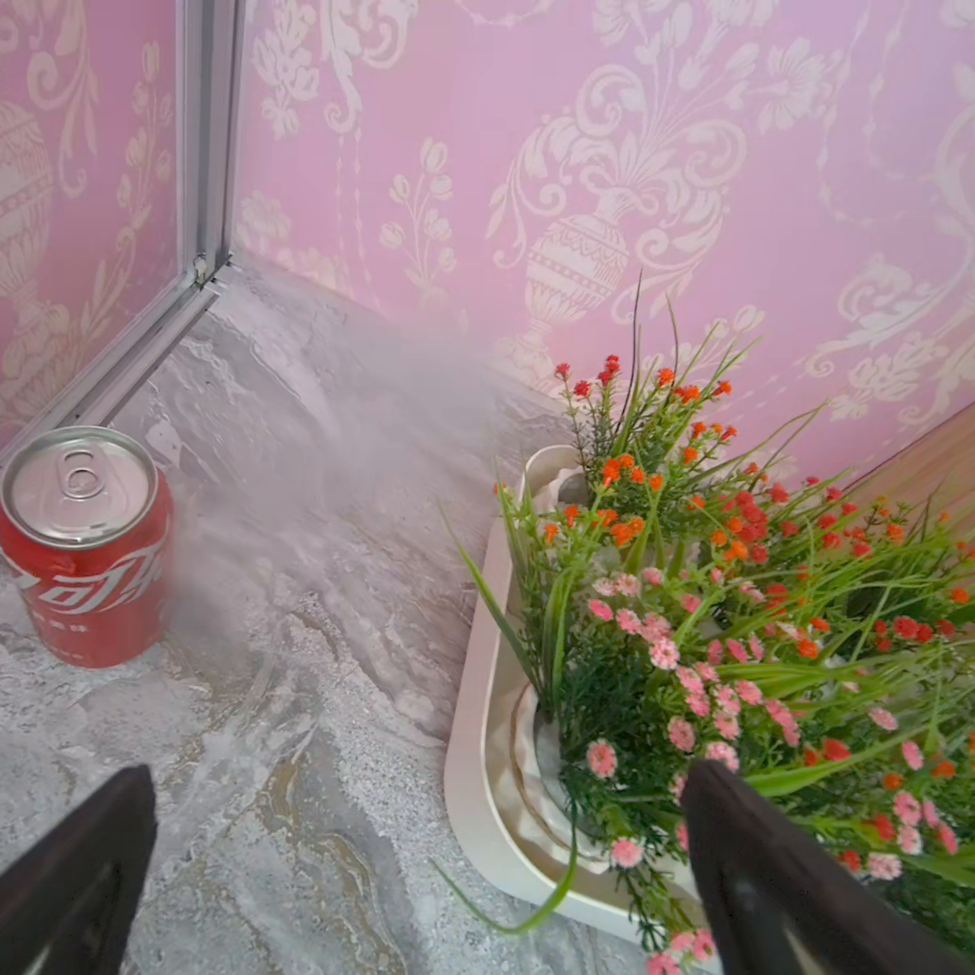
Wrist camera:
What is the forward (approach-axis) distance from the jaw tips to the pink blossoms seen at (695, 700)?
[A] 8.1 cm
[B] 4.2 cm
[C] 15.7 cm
A

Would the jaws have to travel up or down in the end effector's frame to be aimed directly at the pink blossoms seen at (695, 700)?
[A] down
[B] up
A

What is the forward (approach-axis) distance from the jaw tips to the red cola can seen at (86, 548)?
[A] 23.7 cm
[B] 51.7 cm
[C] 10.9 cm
C

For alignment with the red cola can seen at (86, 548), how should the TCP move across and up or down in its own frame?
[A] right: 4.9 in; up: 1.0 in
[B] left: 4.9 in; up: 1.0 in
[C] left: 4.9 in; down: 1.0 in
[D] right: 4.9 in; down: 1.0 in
C

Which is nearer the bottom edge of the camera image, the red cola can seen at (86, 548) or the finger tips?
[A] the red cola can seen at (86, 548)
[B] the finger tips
B

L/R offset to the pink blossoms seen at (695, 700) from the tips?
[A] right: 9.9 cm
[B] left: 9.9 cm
A

